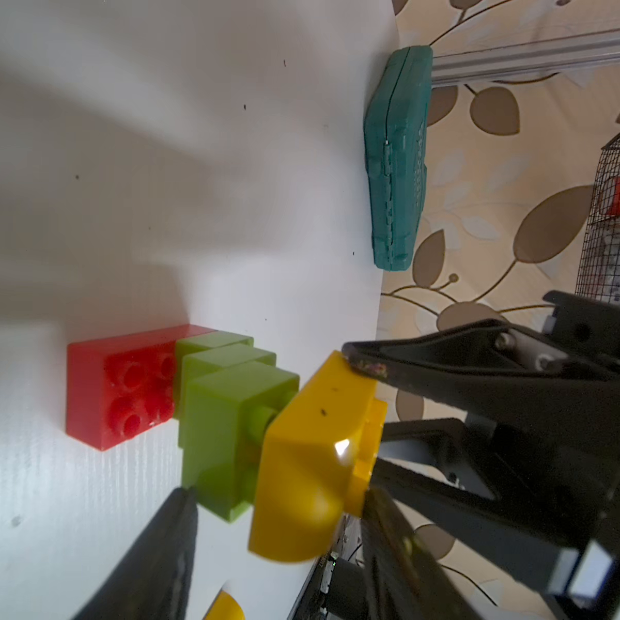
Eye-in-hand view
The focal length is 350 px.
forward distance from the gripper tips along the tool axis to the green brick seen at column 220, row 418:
8 mm
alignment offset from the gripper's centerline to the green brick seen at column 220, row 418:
16 mm left; 22 mm up
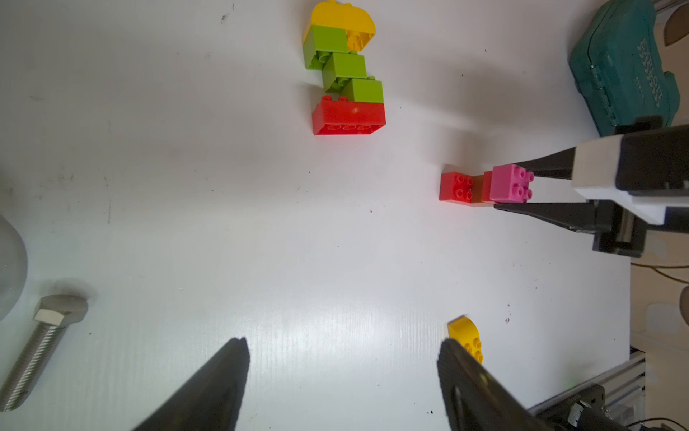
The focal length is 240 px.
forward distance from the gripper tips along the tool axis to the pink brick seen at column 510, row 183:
172 mm
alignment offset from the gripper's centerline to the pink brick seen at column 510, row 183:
173 mm right; 3 mm up
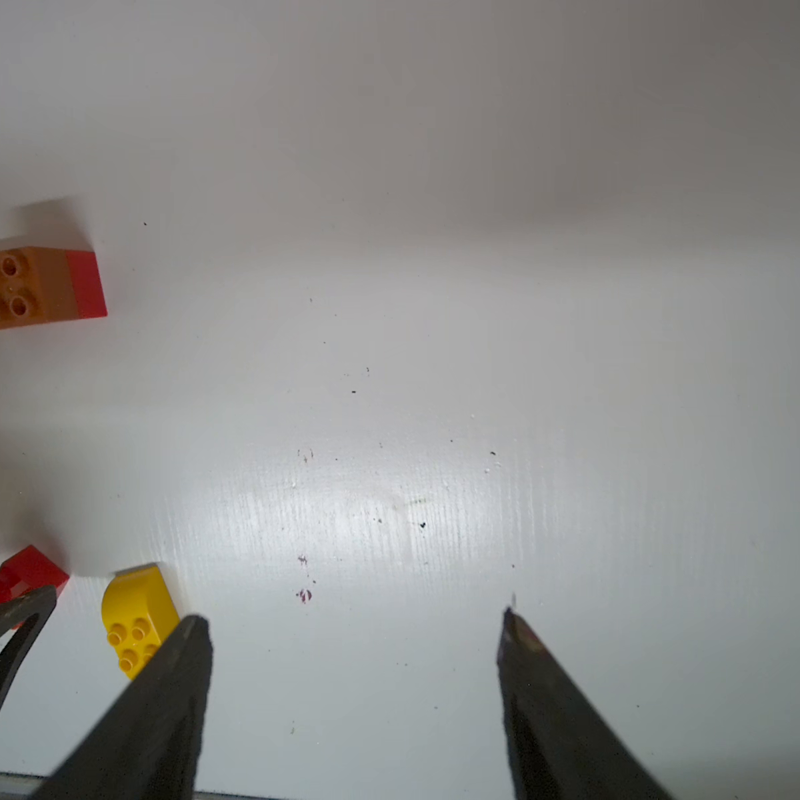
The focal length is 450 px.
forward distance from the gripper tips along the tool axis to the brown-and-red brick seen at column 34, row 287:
138 mm
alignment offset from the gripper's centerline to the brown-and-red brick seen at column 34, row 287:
144 mm left; 38 mm up
